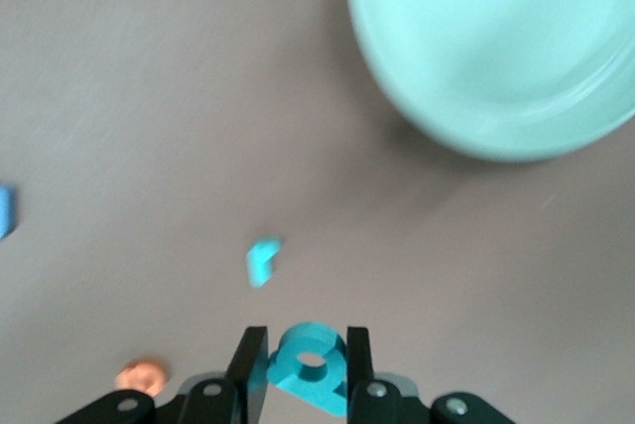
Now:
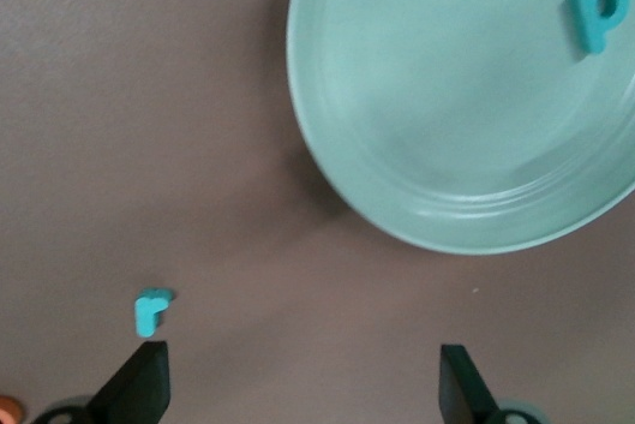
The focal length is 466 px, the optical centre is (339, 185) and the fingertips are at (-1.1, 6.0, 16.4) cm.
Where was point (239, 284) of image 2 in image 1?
[339, 224]
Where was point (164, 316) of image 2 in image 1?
[277, 261]
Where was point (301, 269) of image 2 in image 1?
[394, 205]
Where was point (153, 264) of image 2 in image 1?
[259, 218]
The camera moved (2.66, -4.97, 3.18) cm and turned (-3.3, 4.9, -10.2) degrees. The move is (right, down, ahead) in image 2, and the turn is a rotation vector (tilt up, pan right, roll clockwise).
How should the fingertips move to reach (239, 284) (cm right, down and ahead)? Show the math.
Match in image 1: (339, 224)
Lens distortion: small
Without the rotation = (339, 224) rotated by (3.3, -4.9, 10.2) degrees = (295, 193)
Parallax in y = 193 - 284 = -91 px
Pixels from centre = 193 - 185 = 8 px
Depth = (focal length * move down - pixels from centre * move ahead) / parallax = (466 * (-4.97) - 8 * 3.18) / (-91) = (-2316.02 - 25.44) / (-91) = -2341.46 / (-91) = 25.7 cm
Right of the camera = (x - centre x) * depth / focal length = (239 - 339) * 25.7 / 466 = -5.5 cm
Down from the camera = (y - centre y) * depth / focal length = (284 - 185) * 25.7 / 466 = 5.5 cm
From the fingertips = (right, down, depth) - fingertips = (-5.5, 5.5, 25.7) - (-1.1, 6.0, 16.4) = (-4.4, -0.5, 9.3) cm
If I closed now, would that point be between the fingertips? no
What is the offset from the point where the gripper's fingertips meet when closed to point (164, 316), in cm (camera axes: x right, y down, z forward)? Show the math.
Match in image 1: (277, 261)
Lens distortion: small
Without the rotation = (277, 261) rotated by (3.3, -4.9, 10.2) degrees = (226, 219)
Parallax in y = 219 - 316 = -97 px
Pixels from centre = 219 - 185 = 34 px
Depth = (focal length * move down - pixels from centre * move ahead) / parallax = (466 * (-4.97) - 34 * 3.18) / (-97) = (-2316.02 - 108.12) / (-97) = -2424.14 / (-97) = 25.0 cm
Right of the camera = (x - centre x) * depth / focal length = (164 - 339) * 25.0 / 466 = -9.4 cm
Down from the camera = (y - centre y) * depth / focal length = (316 - 185) * 25.0 / 466 = 7.0 cm
From the fingertips = (right, down, depth) - fingertips = (-9.4, 7.0, 25.0) - (-1.1, 6.0, 16.4) = (-8.3, 1.0, 8.6) cm
If I closed now, would that point be between the fingertips? no
